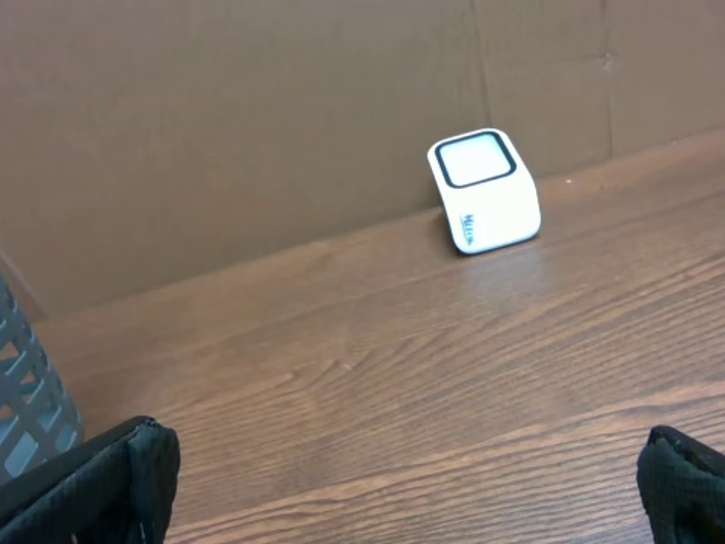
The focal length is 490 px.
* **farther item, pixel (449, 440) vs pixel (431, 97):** pixel (431, 97)
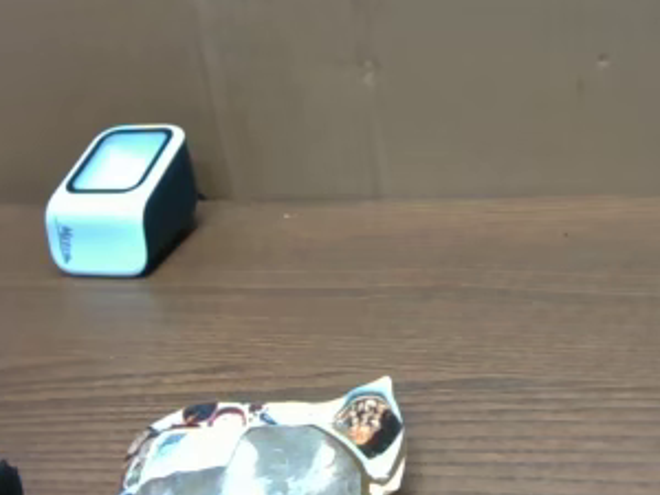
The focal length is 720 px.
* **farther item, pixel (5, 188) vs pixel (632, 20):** pixel (5, 188)
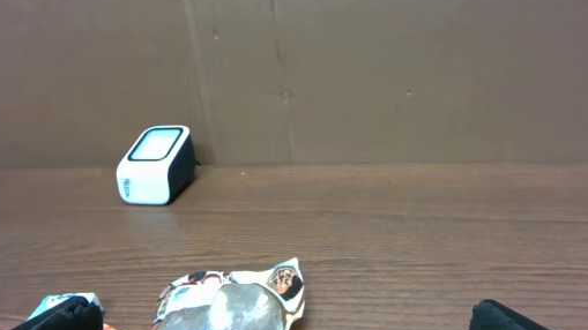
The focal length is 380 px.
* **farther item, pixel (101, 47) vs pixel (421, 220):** pixel (101, 47)
